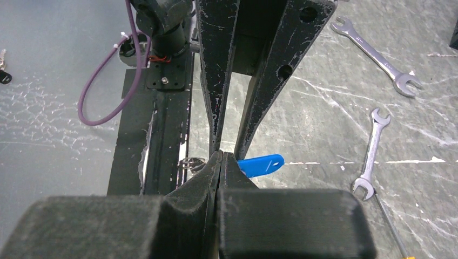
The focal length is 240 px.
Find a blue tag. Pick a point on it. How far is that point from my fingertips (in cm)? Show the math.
Where the fingertips would meet: at (224, 157), depth ≈ 14.9 cm
Blue tag: at (260, 165), depth ≈ 17.4 cm
Ahead = object depth - fingertip depth = 17.4 - 14.9 = 2.5 cm
Right of the fingertips ≈ 2.6 cm
Down from the fingertips ≈ 0.9 cm
Total distance = √(ahead² + right² + down²) = √(2.5² + 2.6² + 0.9²) = 3.7 cm
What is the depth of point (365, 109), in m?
0.427
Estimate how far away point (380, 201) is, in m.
0.359
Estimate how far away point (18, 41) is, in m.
0.477
